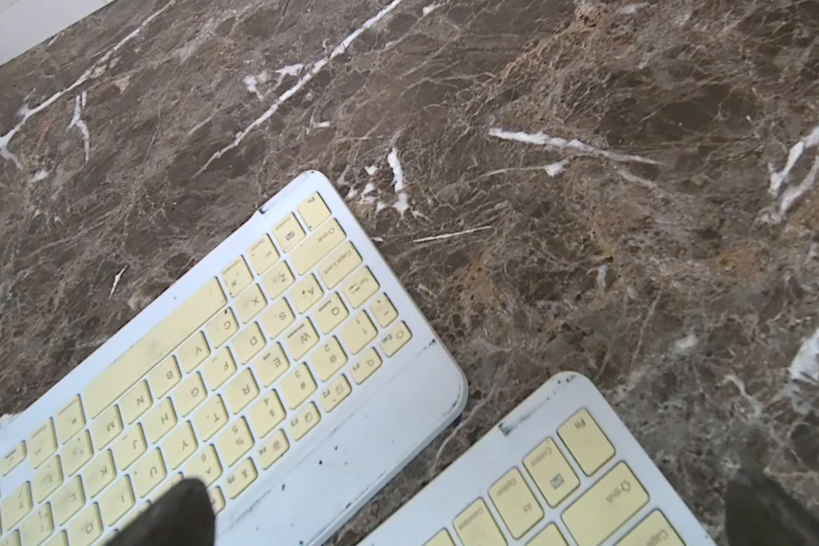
Question: Looking down the gripper's axis, how far ahead of the tips is the white keyboard at pixel (282,371)?
Answer: 0.117 m.

Question: Should the TCP slide left or right to align with the white keyboard at pixel (282,371)?
Answer: Left.

